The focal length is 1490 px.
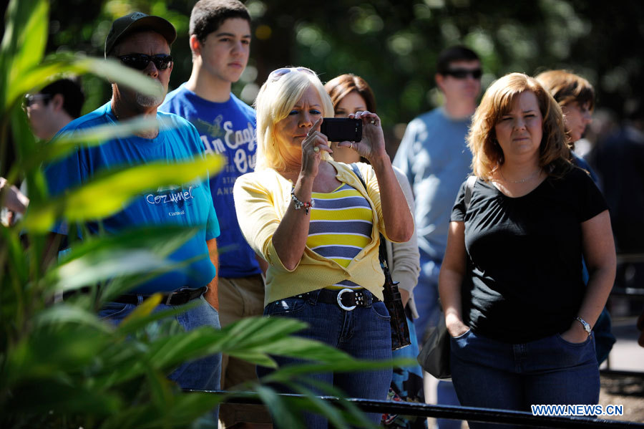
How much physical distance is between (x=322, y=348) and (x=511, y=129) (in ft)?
12.5

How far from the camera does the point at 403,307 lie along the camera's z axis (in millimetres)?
6434

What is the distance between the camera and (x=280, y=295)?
17.7 ft

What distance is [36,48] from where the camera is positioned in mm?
2217

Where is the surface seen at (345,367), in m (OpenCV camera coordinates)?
(0.04, 0.25, 2.46)

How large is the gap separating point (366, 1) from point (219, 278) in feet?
39.2

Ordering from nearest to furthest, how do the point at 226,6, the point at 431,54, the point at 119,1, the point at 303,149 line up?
1. the point at 303,149
2. the point at 226,6
3. the point at 119,1
4. the point at 431,54

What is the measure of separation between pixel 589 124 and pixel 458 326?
2805 mm

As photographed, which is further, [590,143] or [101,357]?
[590,143]

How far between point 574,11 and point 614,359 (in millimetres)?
8388

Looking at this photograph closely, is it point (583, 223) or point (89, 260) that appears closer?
point (89, 260)

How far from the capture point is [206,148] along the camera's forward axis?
289 inches

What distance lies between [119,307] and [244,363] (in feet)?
8.10

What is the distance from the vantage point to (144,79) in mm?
2061

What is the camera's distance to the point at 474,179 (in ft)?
21.5

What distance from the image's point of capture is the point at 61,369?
2191mm

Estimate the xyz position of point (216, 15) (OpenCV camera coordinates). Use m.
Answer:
(-0.57, -1.06, 8.00)

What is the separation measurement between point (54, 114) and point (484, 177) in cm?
316

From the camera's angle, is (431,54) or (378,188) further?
(431,54)

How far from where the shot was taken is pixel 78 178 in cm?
526

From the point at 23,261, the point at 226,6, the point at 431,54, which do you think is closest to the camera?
the point at 23,261

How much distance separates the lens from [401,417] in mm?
6559

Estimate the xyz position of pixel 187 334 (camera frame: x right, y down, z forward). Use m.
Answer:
(-0.22, 0.20, 2.46)
